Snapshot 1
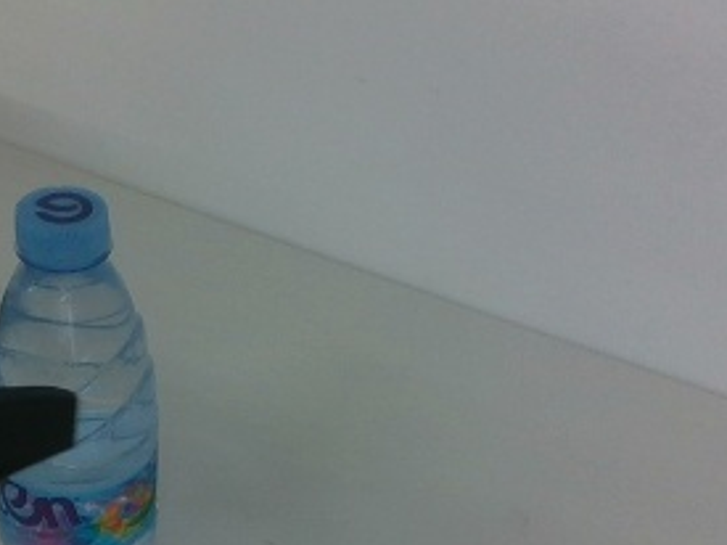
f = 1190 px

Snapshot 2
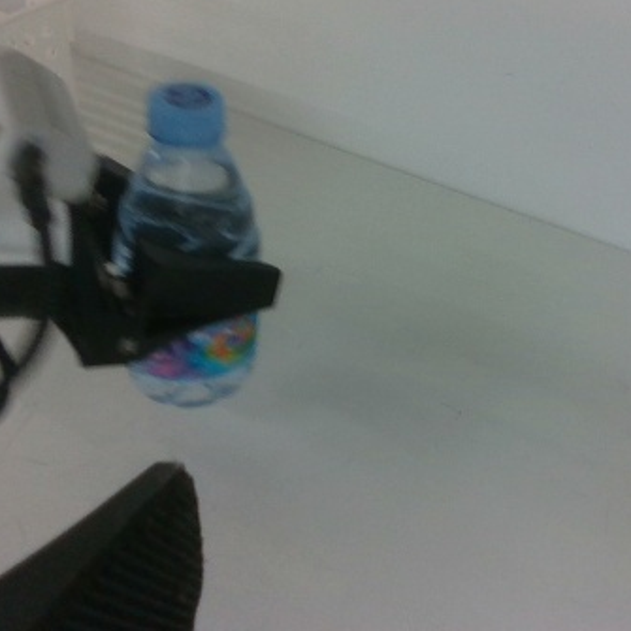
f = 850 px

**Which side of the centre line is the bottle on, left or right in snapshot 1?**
left

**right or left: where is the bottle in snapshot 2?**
left

